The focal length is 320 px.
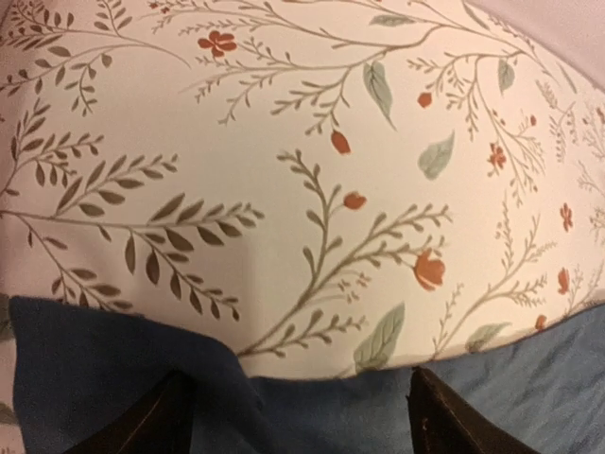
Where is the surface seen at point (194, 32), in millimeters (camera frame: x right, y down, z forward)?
(-45, -80, 115)

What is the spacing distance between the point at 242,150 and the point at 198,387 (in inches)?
3.33

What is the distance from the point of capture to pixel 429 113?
0.134m

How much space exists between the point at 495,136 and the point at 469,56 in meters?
0.050

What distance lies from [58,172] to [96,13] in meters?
0.079

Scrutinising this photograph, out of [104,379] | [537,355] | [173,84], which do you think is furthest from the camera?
[537,355]

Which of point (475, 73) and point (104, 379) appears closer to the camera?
point (104, 379)

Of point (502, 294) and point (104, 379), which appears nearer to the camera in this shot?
point (104, 379)

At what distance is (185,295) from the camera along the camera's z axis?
10.1 centimetres

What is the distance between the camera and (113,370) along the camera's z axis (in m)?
0.091

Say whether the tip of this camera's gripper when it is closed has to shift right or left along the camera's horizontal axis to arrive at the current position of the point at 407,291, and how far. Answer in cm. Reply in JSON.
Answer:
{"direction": "right", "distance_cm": 4.2}

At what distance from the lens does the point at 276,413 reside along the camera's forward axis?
10.1 centimetres

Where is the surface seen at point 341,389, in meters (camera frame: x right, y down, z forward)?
(0.016, 0.061, 0.108)

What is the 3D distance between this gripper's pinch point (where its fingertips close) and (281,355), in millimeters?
15

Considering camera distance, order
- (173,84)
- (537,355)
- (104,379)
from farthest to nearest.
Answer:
(537,355) > (173,84) > (104,379)

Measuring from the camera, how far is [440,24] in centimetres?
14.9

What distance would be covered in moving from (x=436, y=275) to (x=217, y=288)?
85 millimetres

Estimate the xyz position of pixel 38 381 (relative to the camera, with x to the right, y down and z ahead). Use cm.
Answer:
(-9.7, 5.9, 8.2)

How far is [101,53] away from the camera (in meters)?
0.105

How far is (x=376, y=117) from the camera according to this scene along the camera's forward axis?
12.7cm

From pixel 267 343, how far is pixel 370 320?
38mm

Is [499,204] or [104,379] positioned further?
[499,204]

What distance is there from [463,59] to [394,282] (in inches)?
5.11

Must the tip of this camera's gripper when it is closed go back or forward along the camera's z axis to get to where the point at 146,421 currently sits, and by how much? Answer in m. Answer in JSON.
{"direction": "back", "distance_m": 0.032}

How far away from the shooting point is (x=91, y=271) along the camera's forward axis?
9.5 centimetres

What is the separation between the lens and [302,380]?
10.5 cm

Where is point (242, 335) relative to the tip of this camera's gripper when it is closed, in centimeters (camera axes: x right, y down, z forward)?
(-2.0, -1.4, 1.0)
